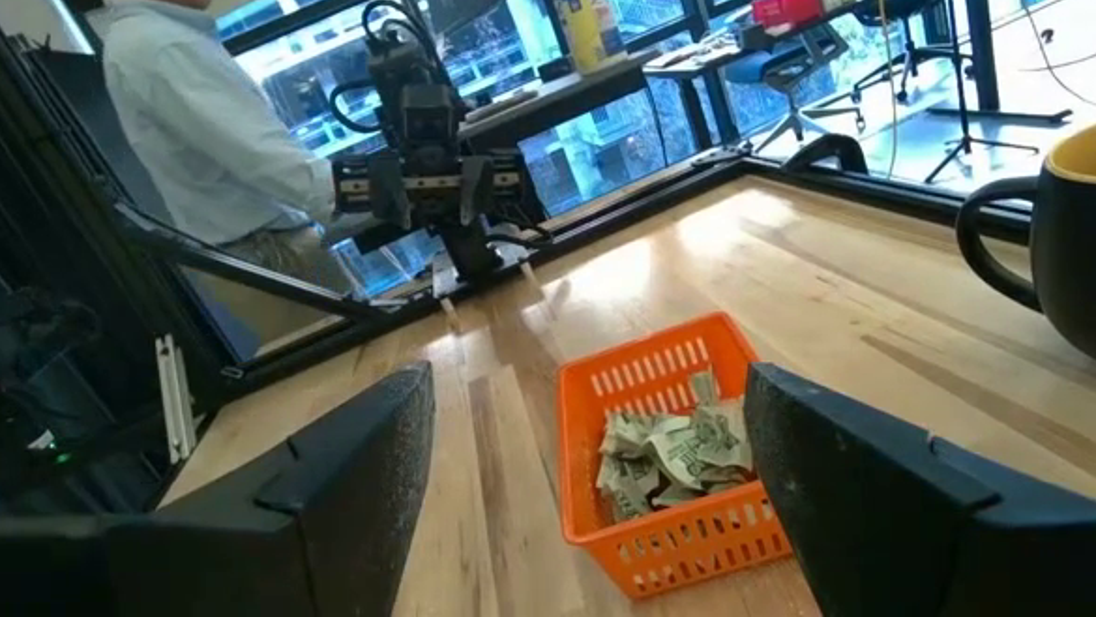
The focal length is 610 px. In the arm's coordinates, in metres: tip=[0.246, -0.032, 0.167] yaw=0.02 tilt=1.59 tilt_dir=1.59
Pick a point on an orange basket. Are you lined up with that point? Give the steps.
Orange basket: at (714, 535)
Where the gripper would land if lowered vertically: below the picture
Error right in the picture ≈ 0.009 m
Error up in the picture ≈ 0.114 m
Picture right, in the arm's axes = (cos(yaw), sin(yaw)) = (cos(0.02), sin(0.02)) = (1.000, 0.020)
Picture up, in the arm's axes = (-sin(yaw), cos(yaw)) = (-0.020, 1.000)
Move = error right × picture right + error up × picture up = 0.009 × (1.000, 0.020) + 0.114 × (-0.020, 1.000) = (0.007, 0.114) m
Goal = tip + move = (0.246, -0.032) + (0.007, 0.114) = (0.253, 0.082) m
Length of the move = √(0.007² + 0.114²) = 0.114 m
Lined up (within 0.02 m)? 0.114 ≥ 0.02, so no
